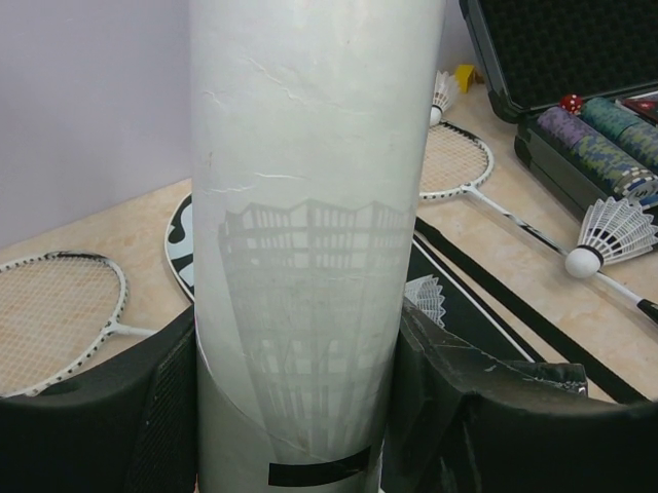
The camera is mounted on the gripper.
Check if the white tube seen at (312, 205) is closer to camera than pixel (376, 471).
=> Yes.
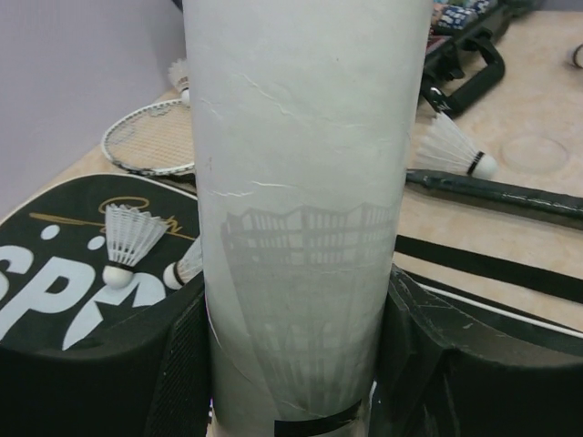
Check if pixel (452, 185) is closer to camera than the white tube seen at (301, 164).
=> No.
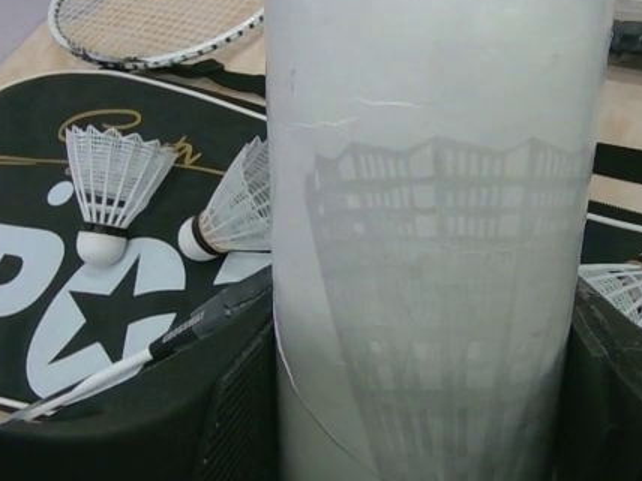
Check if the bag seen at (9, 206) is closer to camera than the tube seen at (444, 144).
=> No.
